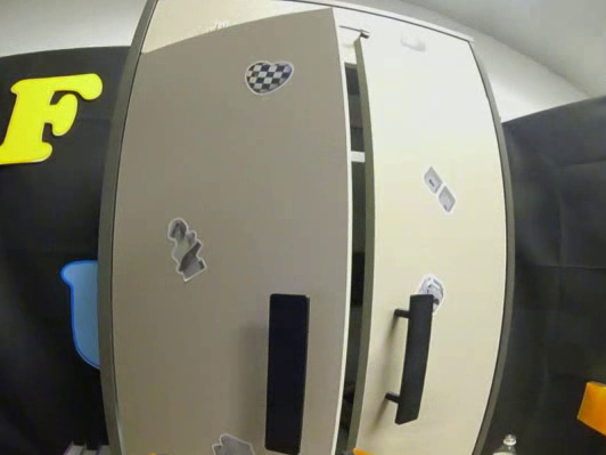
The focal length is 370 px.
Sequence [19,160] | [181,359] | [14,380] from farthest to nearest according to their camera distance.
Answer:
1. [19,160]
2. [14,380]
3. [181,359]

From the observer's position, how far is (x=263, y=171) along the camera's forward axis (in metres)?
0.319

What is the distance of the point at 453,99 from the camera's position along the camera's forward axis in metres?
0.439

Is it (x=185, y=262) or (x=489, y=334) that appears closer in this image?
(x=185, y=262)

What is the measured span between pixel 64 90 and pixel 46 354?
853 millimetres

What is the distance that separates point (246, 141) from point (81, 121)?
805 mm

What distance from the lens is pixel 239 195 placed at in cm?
32.4

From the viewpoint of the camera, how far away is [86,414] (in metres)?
0.709

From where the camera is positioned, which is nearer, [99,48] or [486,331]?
[486,331]

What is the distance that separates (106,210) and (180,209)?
10.6 cm

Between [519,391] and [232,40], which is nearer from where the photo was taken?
[232,40]

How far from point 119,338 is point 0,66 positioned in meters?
1.140

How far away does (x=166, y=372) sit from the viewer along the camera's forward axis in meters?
0.328

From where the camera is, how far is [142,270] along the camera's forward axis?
0.355m

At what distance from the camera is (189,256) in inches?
13.23

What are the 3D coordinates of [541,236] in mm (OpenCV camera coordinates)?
(780, -5, 1004)

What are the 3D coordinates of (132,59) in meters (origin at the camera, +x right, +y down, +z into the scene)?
(-0.221, -0.278, 0.419)

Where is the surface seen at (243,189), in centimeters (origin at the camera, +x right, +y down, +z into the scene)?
(-5.3, -3.9, 32.4)

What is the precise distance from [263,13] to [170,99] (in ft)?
0.950

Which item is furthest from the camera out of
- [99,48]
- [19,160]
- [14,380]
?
[99,48]

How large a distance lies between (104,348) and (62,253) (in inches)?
22.52

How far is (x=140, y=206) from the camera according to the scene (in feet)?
1.204

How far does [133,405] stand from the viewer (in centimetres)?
33.8
